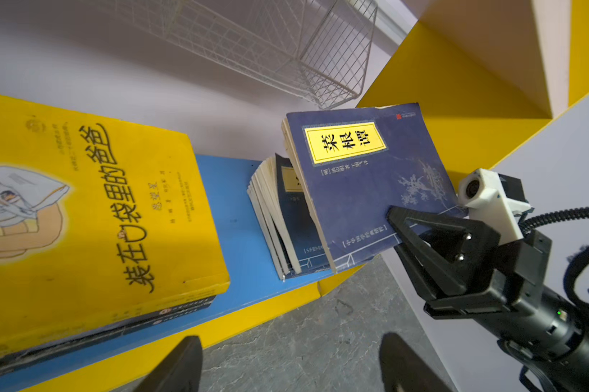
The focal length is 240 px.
To line up with the gripper, the book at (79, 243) must be moved to the right in this image.
Direction to move the gripper sideways, toward the cartoon boy: left.
The vertical direction in the image that takes the gripper away from the cartoon boy is down.
